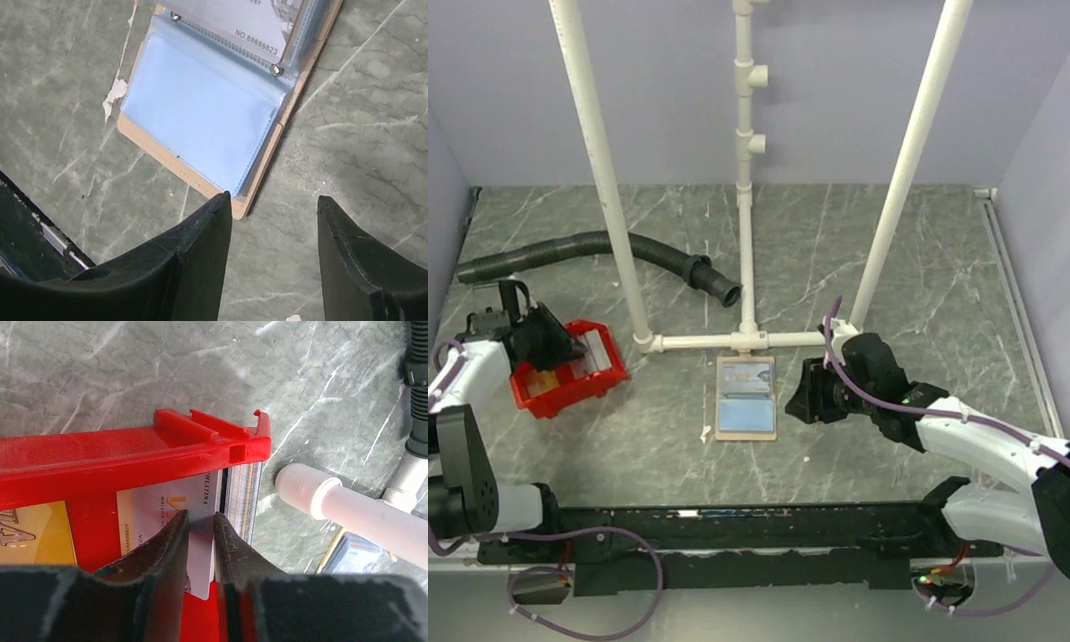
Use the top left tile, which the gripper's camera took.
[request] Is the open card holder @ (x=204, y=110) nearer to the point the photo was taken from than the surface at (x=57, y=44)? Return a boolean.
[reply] True
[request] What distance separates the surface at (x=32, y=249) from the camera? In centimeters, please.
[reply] That's 35.6 cm.
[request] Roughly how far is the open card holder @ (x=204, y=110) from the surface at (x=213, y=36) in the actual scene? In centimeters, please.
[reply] That's roughly 3.8 cm.
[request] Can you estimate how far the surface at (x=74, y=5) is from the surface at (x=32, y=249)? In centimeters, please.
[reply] That's roughly 19.9 cm.
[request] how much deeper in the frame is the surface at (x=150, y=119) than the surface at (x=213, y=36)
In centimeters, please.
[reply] It's 3.2 cm farther away.
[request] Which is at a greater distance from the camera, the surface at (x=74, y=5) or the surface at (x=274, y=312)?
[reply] The more distant is the surface at (x=74, y=5).
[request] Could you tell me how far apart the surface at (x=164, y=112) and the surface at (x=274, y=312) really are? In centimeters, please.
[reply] Just about 12.4 cm.
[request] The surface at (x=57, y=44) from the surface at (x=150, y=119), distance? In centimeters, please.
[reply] My estimate is 11.6 cm.
